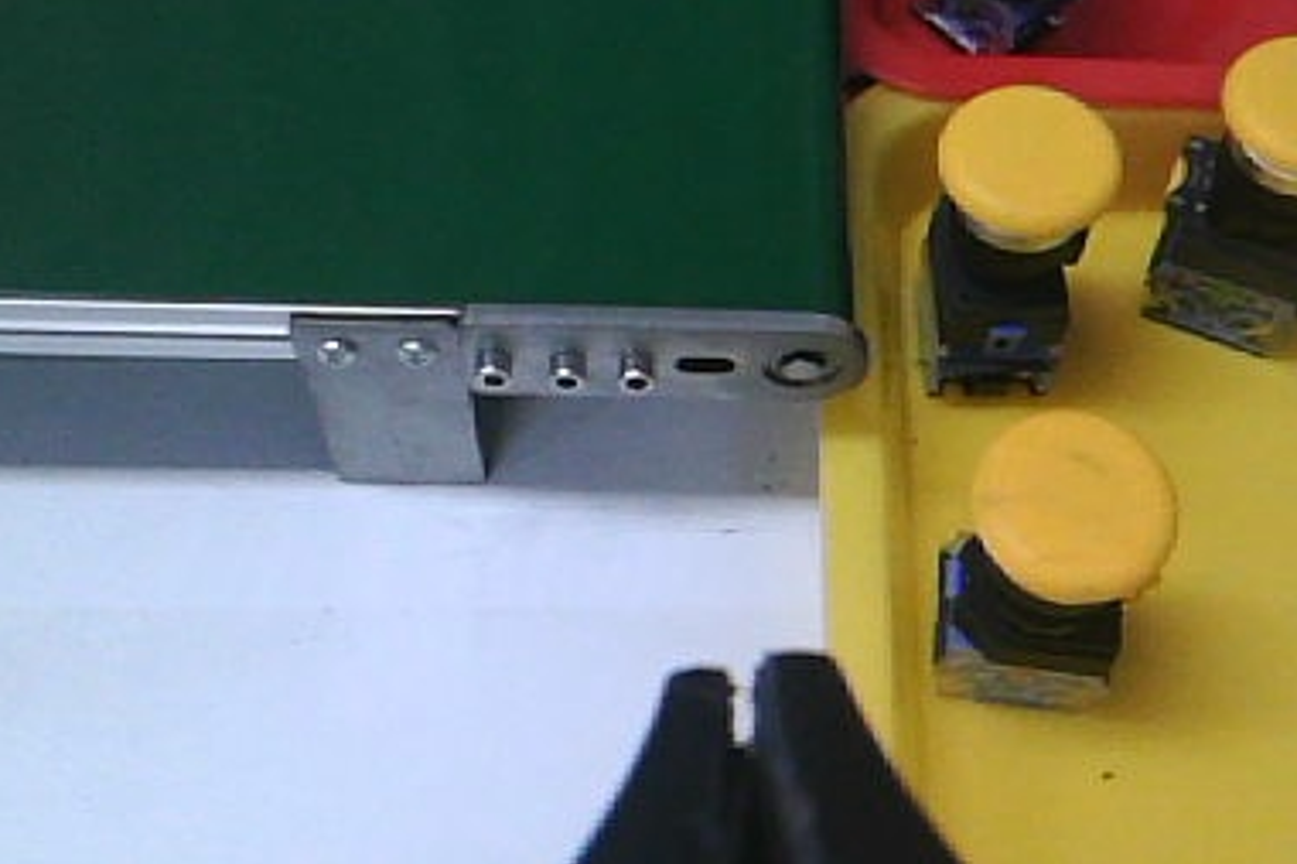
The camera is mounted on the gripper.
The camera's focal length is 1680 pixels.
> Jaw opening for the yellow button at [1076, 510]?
3.6 cm
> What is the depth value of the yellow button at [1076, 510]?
30.3 cm
